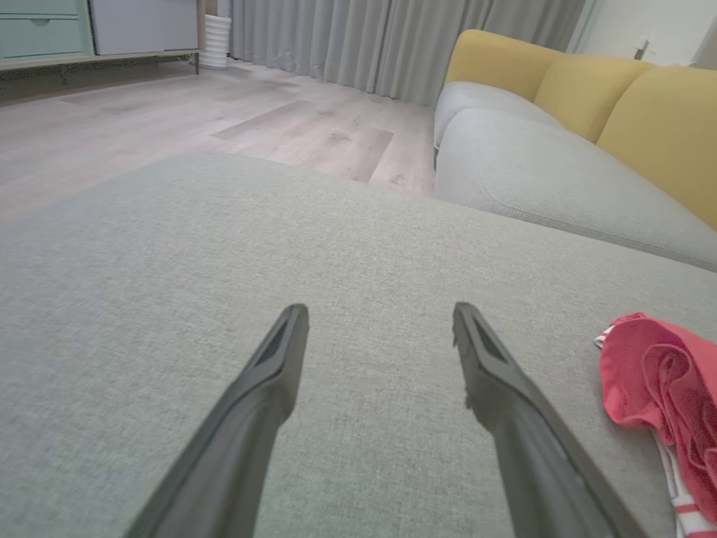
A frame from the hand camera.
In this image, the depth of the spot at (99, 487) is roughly 0.148 meters.
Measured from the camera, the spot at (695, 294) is 0.347 meters away.
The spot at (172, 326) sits 0.217 meters from the camera.
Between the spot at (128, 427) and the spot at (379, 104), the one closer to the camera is the spot at (128, 427).
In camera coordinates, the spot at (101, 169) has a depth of 1.204 meters.
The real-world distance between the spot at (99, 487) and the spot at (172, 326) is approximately 0.090 meters.
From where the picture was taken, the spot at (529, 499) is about 0.061 meters away.
